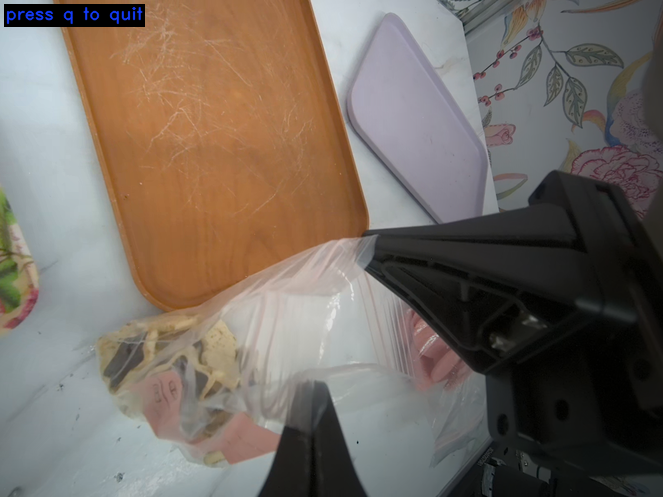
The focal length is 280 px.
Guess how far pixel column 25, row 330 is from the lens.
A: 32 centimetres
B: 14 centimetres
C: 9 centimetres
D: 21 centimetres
B
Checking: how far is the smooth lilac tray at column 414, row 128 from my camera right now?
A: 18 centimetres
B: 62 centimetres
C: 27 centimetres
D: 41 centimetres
D
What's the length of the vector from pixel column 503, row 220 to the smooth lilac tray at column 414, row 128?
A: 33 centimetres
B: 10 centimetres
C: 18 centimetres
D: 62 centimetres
A
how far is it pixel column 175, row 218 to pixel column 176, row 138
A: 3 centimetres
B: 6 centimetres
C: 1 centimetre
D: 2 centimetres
B
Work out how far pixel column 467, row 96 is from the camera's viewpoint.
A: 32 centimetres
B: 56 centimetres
B
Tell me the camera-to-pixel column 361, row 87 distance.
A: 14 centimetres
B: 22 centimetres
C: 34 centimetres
C
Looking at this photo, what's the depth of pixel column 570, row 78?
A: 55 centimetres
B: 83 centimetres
A
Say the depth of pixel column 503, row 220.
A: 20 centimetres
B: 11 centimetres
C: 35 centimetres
B
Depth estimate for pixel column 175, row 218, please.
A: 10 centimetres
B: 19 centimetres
B
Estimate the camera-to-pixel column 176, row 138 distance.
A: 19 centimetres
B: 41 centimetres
A
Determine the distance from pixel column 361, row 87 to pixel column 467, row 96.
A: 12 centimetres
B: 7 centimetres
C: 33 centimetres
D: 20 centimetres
C
